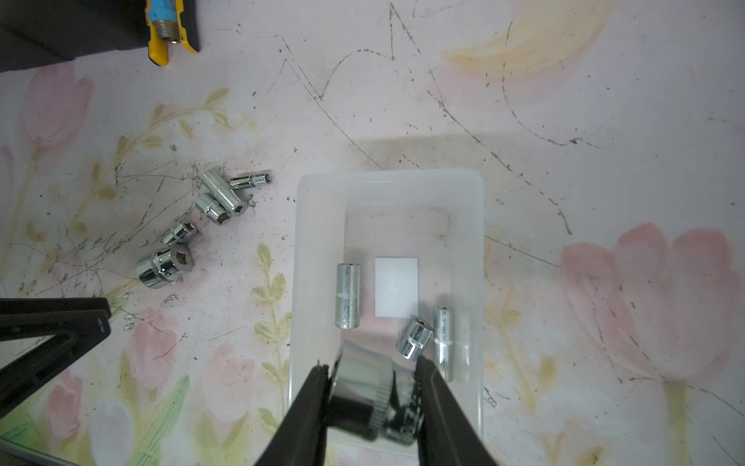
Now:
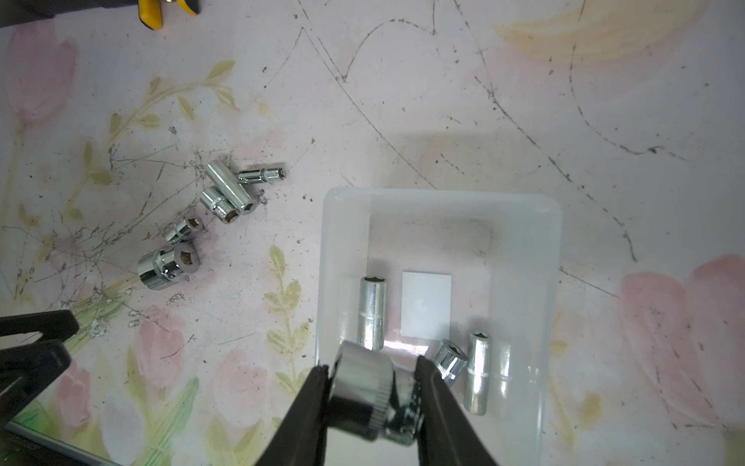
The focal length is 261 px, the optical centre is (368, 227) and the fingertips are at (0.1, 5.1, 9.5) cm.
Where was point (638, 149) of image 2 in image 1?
[562, 141]
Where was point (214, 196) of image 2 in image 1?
[208, 201]
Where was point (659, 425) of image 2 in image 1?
[607, 381]
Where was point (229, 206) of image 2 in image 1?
[221, 209]
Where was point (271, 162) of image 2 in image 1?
[259, 170]
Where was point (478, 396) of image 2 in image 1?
[444, 363]
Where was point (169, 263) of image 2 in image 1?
[166, 262]
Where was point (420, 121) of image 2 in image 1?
[385, 129]
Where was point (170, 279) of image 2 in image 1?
[166, 277]
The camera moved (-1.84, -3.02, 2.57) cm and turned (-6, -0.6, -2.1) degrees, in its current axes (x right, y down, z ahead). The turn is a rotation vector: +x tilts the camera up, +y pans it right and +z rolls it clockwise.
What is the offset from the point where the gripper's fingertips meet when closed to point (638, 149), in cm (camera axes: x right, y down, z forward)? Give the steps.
Match in image 1: (562, 141)
Lens distortion: small
With the camera's turn undone = (562, 141) rotated by (6, 0.6, 2.1) degrees = (578, 116)
Disparity in x = 578 - 638 = -60 px
Pixels from centre = 578 - 368 = 210 px
Depth = (focal length × move right - pixels from centre × move ahead) / disparity = (261 × (-1.84) - 210 × 2.57) / (-60) = (-480.24 - 539.7) / (-60) = -1019.94 / (-60) = 17.0 cm
Right of the camera ≈ 17.6 cm
Down from the camera ≈ -4.7 cm
From the fingertips = (right, down, depth) - fingertips = (17.6, -4.7, 17.0) - (0.1, 5.1, 9.5) = (17.5, -9.8, 7.5) cm
Between the fingers? no
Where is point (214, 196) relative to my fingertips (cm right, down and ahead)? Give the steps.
Match in image 1: (208, 201)
Lens distortion: small
With the camera's turn undone = (208, 201) rotated by (6, 0.6, 2.1) degrees = (211, 167)
Disparity in y = 167 - 196 = -29 px
Pixels from centre = 167 - 227 = -60 px
Depth = (focal length × move down - pixels from centre × move ahead) / disparity = (261 × (-3.02) - (-60) × 2.57) / (-29) = (-788.22 - (-154.2)) / (-29) = -634.02 / (-29) = 21.9 cm
Right of the camera ≈ -12.9 cm
Down from the camera ≈ -2.4 cm
From the fingertips = (right, down, depth) - fingertips = (-12.9, -2.4, 21.9) - (0.1, 5.1, 9.5) = (-13.0, -7.5, 12.4) cm
Between the fingers? no
